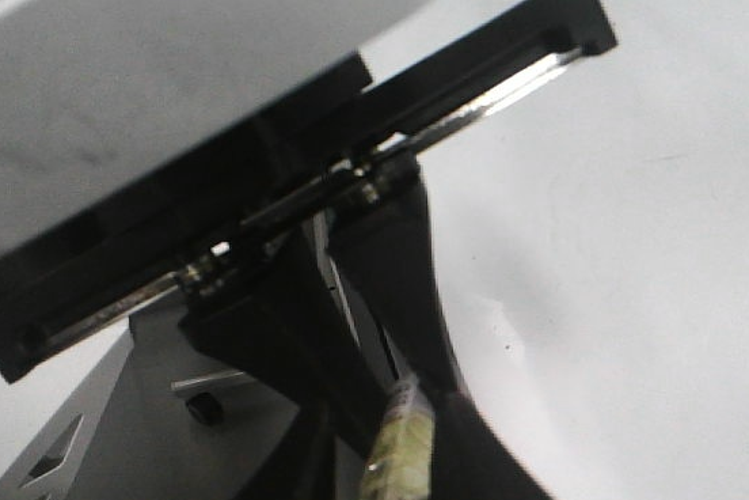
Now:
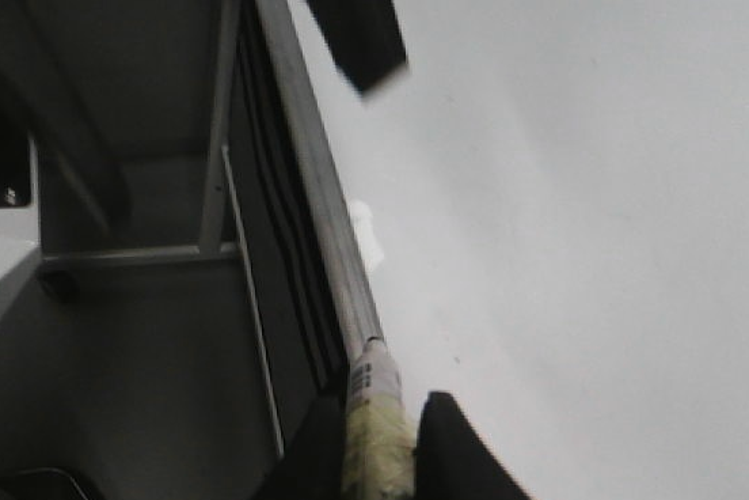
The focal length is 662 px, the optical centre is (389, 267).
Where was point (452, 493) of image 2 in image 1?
on the gripper
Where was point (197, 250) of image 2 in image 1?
hidden
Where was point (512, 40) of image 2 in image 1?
hidden
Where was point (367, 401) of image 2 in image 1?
on the gripper
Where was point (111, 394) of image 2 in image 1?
out of view
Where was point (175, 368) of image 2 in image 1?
hidden
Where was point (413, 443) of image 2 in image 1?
on the gripper
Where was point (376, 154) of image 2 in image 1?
hidden
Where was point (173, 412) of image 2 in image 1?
out of view
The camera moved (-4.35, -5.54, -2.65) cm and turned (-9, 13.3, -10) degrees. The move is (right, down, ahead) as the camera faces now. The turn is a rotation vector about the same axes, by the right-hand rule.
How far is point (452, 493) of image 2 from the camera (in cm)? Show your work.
Match in image 1: it moves with the camera, so can't triangulate
Estimated depth ≈ 8.1 cm
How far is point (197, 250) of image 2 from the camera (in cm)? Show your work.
Match in image 1: hidden, so can't triangulate
Estimated depth ≈ 116.9 cm
